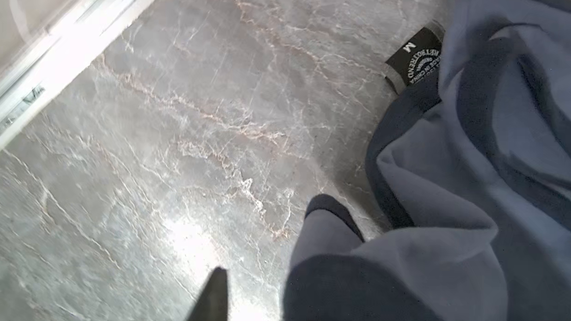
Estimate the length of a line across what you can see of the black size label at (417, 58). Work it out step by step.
Physical span ≈ 2.1 cm
Edge pixels: (404, 43), (429, 72)
Span in the image = √((429 − 404)² + (72 − 43)²) = 38 px
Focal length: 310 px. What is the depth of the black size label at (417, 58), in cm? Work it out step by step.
Distance = focal length × physical span / span in the image = 310 × 2.1 / 38 = 17.1 cm
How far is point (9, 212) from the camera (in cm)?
20.9
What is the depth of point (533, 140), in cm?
15.1
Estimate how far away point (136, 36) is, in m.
0.204
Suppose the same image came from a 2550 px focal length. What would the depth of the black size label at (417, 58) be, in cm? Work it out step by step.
Distance = focal length × physical span / span in the image = 2550 × 2.1 / 38 = 140.9 cm
